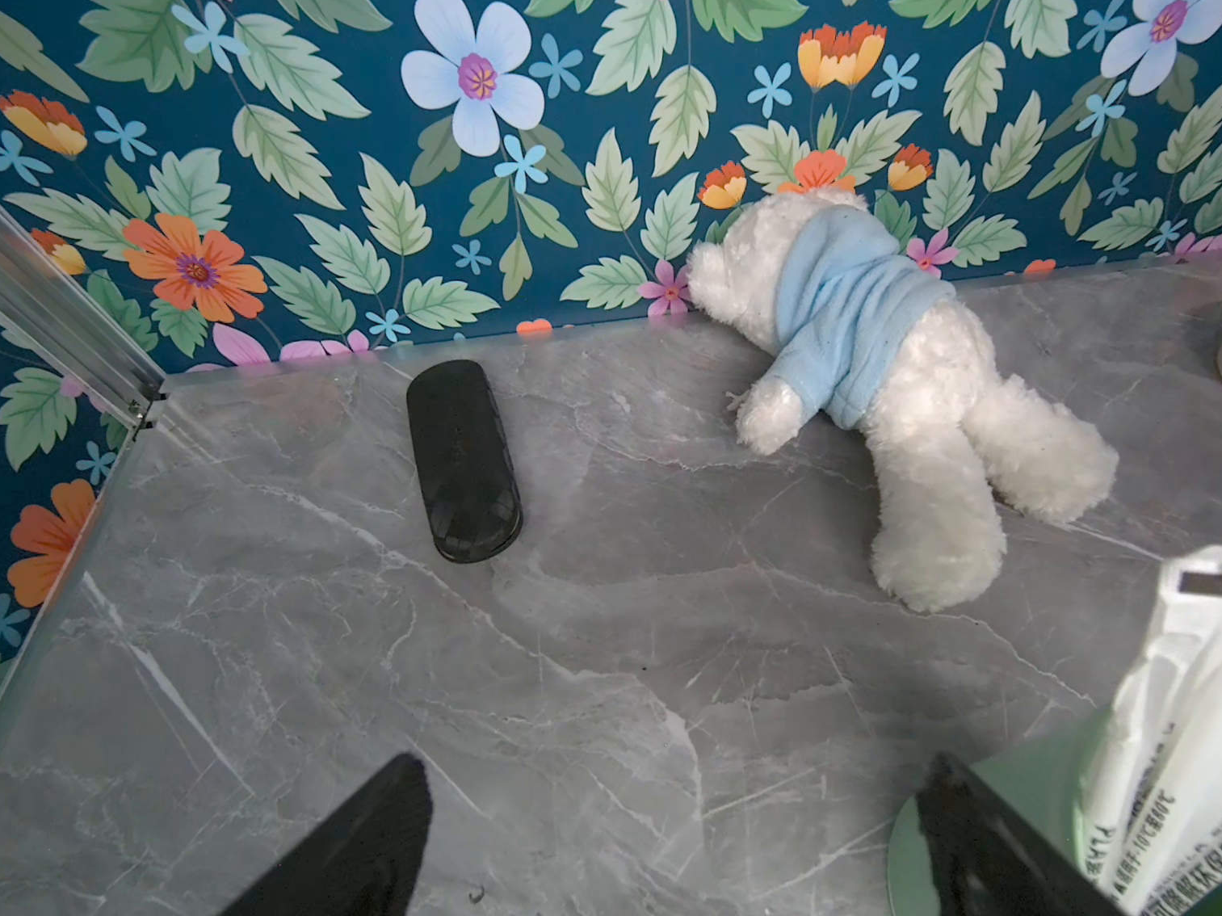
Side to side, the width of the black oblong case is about 2.4 inches.
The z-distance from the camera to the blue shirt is 13.6 inches.
